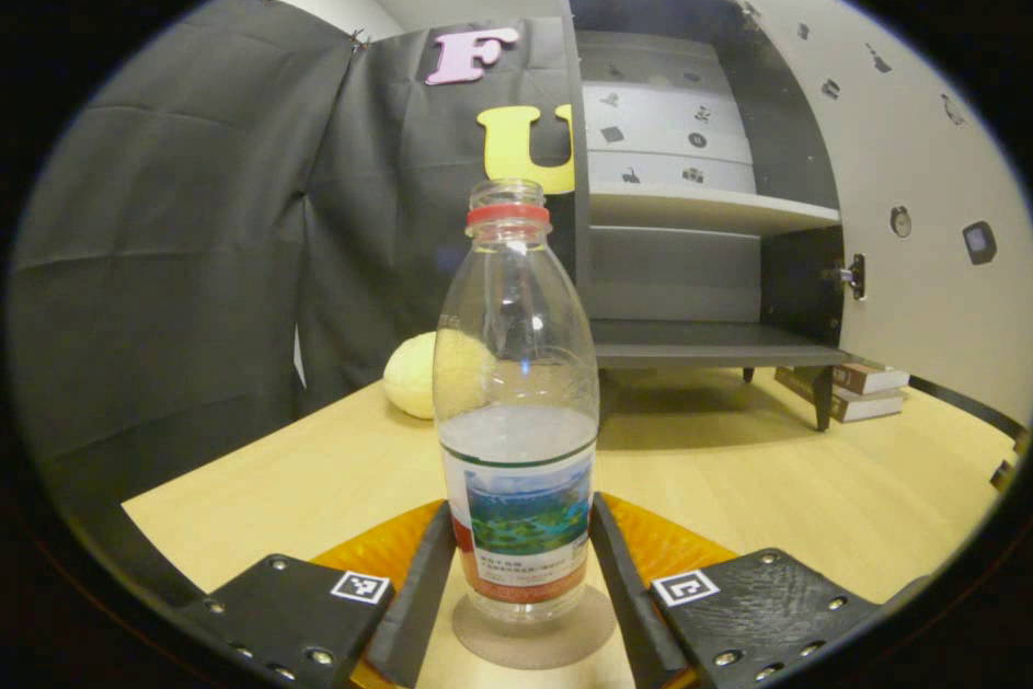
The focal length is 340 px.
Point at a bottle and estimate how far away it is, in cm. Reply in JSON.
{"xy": [513, 345], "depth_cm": 10.7}
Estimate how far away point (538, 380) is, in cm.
10.7
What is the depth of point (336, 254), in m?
0.863
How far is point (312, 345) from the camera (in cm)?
90.4
